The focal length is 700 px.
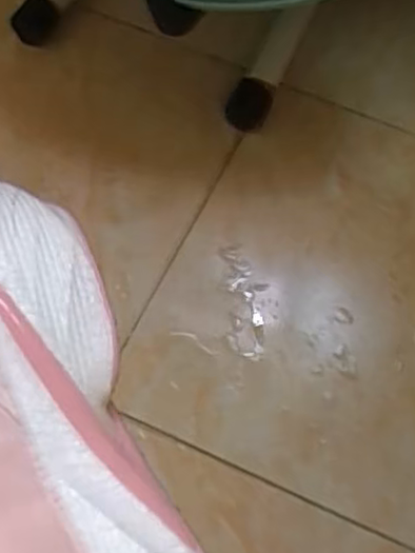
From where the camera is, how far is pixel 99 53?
60.3cm

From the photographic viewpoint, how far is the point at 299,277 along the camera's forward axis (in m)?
0.51

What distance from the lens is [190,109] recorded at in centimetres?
57.6

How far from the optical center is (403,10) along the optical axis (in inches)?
23.15

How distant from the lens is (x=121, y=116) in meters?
0.58

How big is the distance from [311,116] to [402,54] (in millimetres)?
99

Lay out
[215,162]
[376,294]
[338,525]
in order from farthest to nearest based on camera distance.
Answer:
1. [215,162]
2. [376,294]
3. [338,525]

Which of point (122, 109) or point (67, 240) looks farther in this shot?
point (122, 109)

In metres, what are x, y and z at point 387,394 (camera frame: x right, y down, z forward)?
(0.123, 0.081, 0.479)

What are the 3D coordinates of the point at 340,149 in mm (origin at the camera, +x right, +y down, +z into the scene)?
(108, -103, 561)

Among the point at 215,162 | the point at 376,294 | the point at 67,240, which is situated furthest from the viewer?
the point at 215,162

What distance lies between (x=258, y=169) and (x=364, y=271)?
0.12m

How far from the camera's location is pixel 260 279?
0.51 m

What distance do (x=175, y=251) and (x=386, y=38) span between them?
0.867 feet

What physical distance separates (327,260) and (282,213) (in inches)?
2.00

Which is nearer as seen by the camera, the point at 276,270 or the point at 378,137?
the point at 276,270

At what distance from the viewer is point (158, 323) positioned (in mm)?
502

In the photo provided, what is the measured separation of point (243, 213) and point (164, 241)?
0.06 meters

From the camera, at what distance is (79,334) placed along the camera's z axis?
0.22 m

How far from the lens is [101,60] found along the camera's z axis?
601mm

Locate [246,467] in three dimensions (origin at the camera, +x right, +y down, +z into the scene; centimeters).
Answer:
(2.6, 12.3, 46.2)

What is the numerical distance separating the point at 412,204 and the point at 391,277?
0.212 ft

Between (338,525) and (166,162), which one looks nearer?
(338,525)
